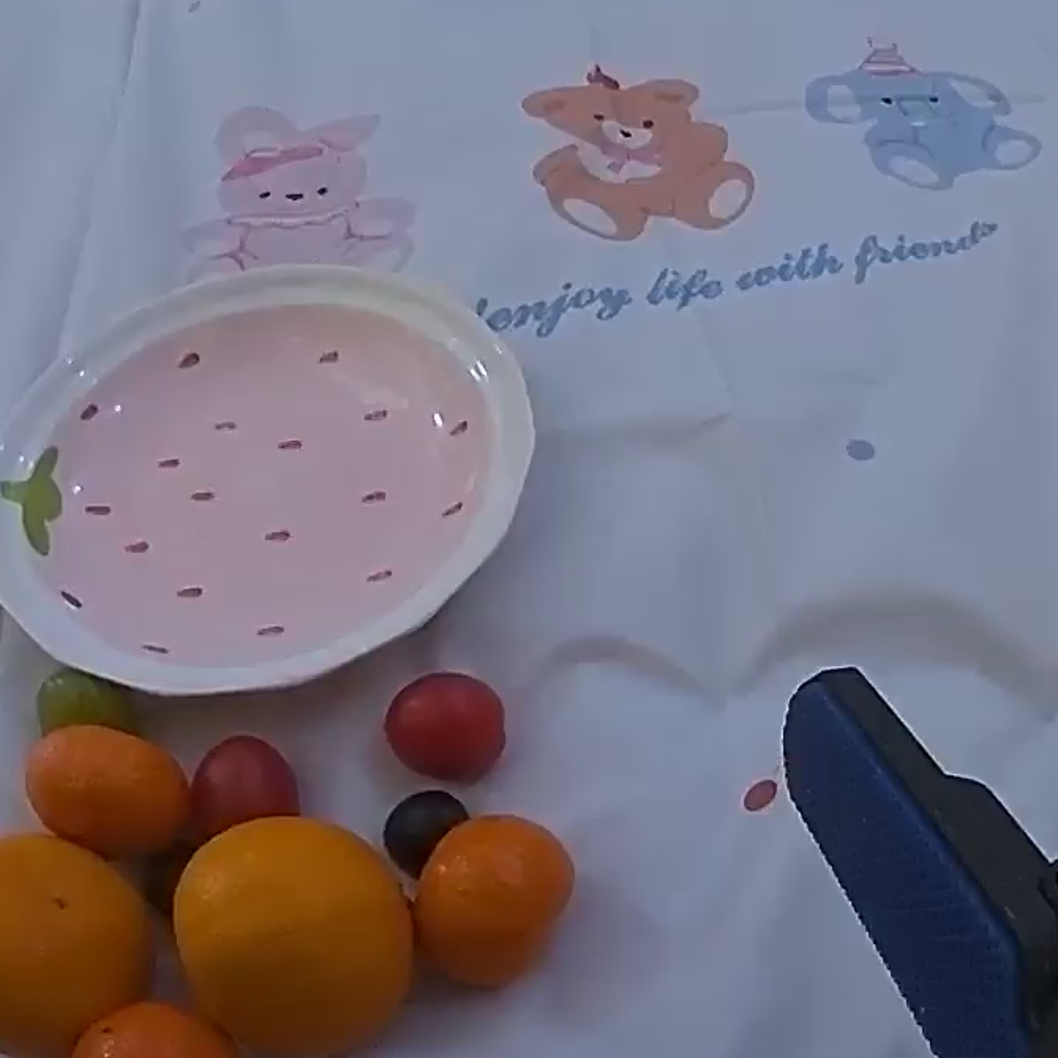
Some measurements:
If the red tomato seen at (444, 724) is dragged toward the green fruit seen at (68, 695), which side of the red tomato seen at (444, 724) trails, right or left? Right.
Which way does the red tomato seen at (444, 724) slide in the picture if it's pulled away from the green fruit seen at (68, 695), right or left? Right.
